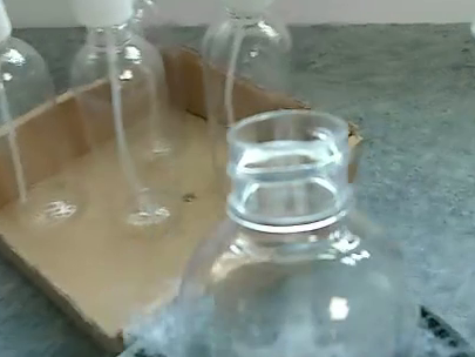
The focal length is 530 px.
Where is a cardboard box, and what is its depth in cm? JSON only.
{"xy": [107, 275], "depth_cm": 26.4}
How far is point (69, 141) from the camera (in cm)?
29.4
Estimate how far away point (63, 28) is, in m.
0.441
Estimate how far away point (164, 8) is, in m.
0.425
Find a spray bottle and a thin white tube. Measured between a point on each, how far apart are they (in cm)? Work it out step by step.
Spray bottle: at (248, 45), depth ≈ 22.8 cm
Thin white tube: at (5, 110), depth ≈ 23.5 cm
Offset across the image ≈ 11.0 cm
Depth offset = 23.5 - 22.8 = 0.7 cm
Total distance = sqrt(offset across the image^2 + depth offset^2) = sqrt(11.0^2 + 0.7^2) = 11.0 cm
